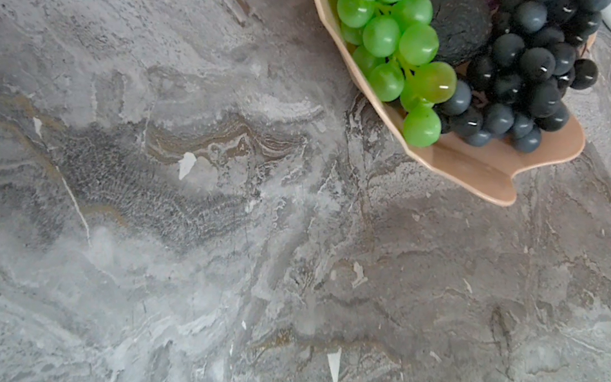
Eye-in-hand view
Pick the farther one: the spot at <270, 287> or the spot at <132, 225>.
the spot at <270, 287>

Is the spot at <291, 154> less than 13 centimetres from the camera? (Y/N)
N

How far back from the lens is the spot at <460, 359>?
30.5 centimetres

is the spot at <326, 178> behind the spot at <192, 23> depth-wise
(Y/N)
Y

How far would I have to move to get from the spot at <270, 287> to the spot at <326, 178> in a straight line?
6.6 centimetres

